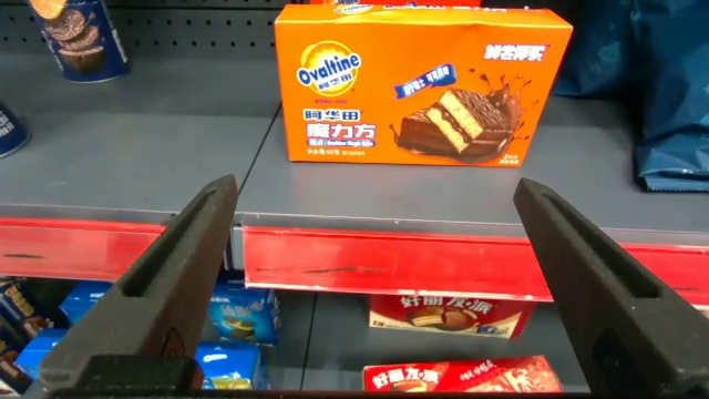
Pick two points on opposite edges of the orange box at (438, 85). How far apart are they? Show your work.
Physical size ~ 18.4 cm
Endpoints: (280, 81), (549, 88)
Size in the image = sqrt((549 - 280)**2 + (88 - 81)**2) = 269 px
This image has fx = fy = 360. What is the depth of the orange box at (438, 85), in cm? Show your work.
Distance from the camera = focal length * physical size / size in the image = 360 * 18.4 / 269 = 24.6 cm
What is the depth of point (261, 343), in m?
0.575
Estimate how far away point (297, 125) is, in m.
0.264
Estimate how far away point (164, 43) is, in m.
0.454
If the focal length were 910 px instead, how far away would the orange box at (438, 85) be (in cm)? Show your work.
Distance from the camera = focal length * physical size / size in the image = 910 * 18.4 / 269 = 62.2 cm
